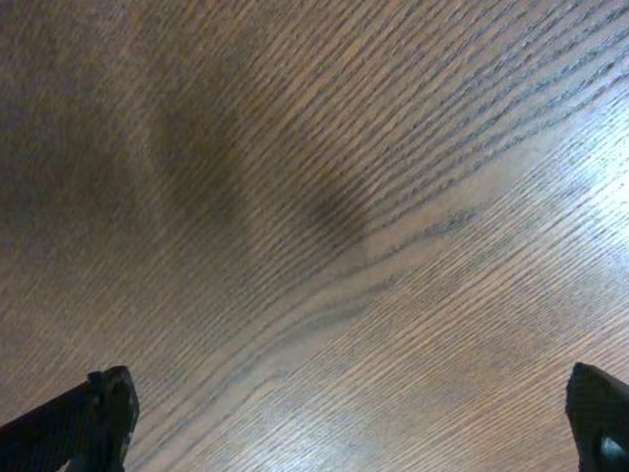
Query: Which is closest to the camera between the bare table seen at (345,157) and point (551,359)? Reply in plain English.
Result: The bare table seen at (345,157) is in front.
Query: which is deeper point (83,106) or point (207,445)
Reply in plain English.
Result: Point (207,445) is deeper.
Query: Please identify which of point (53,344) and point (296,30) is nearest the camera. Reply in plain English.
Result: Pretty sure it's point (296,30).
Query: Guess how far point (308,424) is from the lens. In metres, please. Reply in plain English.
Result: Roughly 0.188 meters from the viewpoint.
